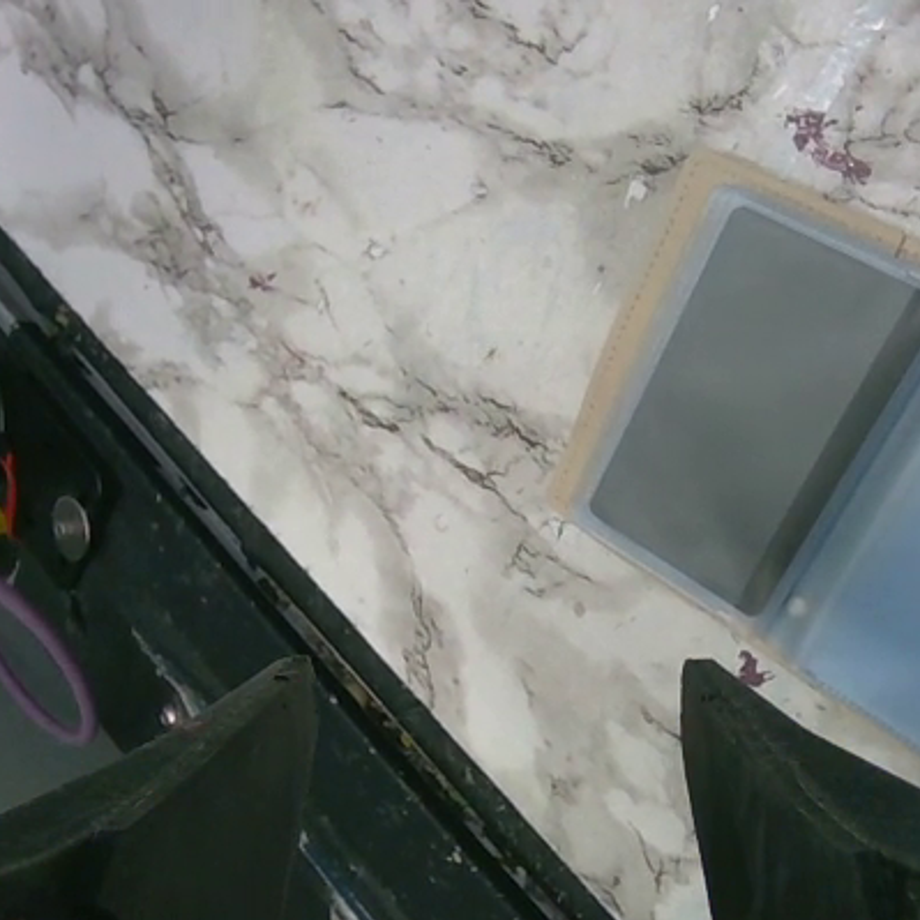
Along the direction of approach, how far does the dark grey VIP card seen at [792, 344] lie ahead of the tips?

Counting only the direction the gripper points, the dark grey VIP card seen at [792, 344] is ahead of the jaw tips by 9.1 centimetres.

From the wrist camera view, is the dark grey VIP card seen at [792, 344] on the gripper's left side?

no

